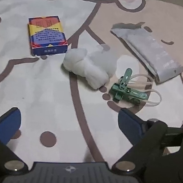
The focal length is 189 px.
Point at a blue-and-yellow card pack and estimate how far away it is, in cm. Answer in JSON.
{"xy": [46, 35], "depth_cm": 31.8}
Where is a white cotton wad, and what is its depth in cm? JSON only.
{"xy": [86, 66], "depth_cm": 26.2}
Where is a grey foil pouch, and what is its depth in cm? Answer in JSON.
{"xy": [148, 49], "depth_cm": 32.3}
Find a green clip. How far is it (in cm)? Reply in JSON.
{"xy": [123, 87], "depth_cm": 25.5}
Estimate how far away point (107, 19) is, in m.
0.393
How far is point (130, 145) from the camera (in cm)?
22.0
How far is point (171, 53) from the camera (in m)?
0.352
